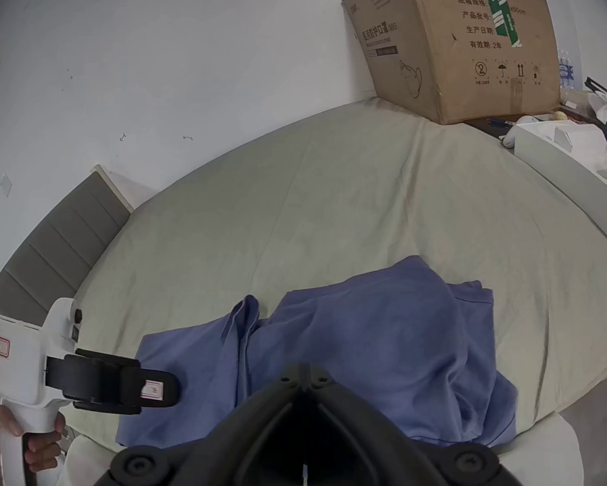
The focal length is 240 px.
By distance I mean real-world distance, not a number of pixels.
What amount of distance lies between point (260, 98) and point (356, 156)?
747mm

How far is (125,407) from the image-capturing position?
13.5 cm

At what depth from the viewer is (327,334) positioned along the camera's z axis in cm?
19.1

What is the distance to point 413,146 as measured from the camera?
0.450 metres

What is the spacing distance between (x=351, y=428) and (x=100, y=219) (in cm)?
145.0

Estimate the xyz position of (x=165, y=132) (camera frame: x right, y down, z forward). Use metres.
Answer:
(-0.698, -0.579, 1.026)

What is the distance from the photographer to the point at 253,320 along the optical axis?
0.253m

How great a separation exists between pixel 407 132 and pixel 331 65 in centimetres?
65.9

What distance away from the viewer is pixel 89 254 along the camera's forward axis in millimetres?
862

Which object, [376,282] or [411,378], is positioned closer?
[411,378]

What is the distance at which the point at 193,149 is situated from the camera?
1102 mm

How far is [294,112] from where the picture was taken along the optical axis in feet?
3.394

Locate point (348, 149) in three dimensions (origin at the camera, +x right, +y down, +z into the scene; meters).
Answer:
(0.107, -0.228, 0.551)

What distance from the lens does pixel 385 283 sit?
0.214m

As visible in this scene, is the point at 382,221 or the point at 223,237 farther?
the point at 223,237

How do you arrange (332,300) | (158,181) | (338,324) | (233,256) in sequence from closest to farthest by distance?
(338,324)
(332,300)
(233,256)
(158,181)

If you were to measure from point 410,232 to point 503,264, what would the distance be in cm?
12.1

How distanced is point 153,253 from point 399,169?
614 millimetres

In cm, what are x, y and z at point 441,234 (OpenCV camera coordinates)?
(16.8, -1.3, 26.3)

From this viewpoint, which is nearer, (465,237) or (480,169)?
(465,237)

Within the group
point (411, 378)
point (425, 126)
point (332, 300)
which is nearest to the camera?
point (411, 378)

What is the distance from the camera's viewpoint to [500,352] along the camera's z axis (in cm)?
14.6

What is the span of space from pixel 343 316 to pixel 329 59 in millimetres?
1122
